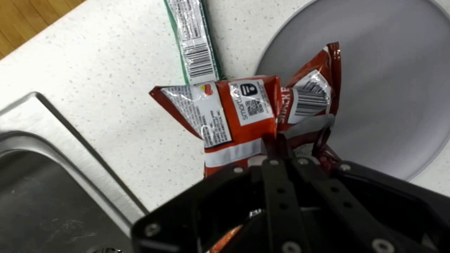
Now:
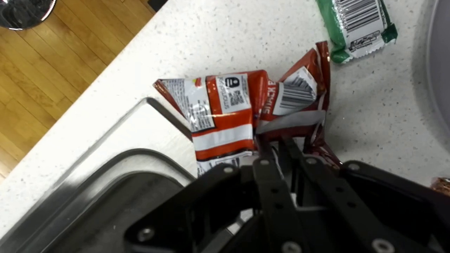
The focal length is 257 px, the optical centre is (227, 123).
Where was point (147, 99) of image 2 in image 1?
[36, 93]
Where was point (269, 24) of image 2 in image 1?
[143, 55]
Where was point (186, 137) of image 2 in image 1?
[67, 129]
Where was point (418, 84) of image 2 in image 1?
hidden
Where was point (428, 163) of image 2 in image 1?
hidden
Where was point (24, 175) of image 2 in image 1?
out of view
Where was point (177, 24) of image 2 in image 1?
[67, 39]
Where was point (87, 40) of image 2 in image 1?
out of view
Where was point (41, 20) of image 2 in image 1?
out of view
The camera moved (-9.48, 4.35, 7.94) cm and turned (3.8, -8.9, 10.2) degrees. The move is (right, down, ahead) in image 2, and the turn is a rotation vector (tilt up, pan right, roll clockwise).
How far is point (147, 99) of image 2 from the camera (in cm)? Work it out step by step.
Match in image 1: (36, 93)
Lens distortion: small
Without the rotation = (36, 93) rotated by (-3.8, 8.9, -10.2) degrees = (91, 140)
Shift in x = 91 - 147 = -56 px
Pixels from centre = 91 - 227 = -136 px
Depth = (focal length * move right - pixels from centre * move ahead) / shift = (257 * (-9.48) - (-136) * 7.94) / (-56) = (-2436.36 - (-1079.84)) / (-56) = -1356.52 / (-56) = 24.2 cm
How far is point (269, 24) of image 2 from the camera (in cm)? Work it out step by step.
Match in image 1: (143, 55)
Lens distortion: small
Without the rotation = (143, 55) rotated by (-3.8, 8.9, -10.2) degrees = (177, 87)
Shift in x = 177 - 269 = -92 px
Pixels from centre = 177 - 227 = -50 px
Depth = (focal length * move right - pixels from centre * move ahead) / shift = (257 * (-9.48) - (-50) * 7.94) / (-92) = (-2436.36 - (-397)) / (-92) = -2039.36 / (-92) = 22.2 cm
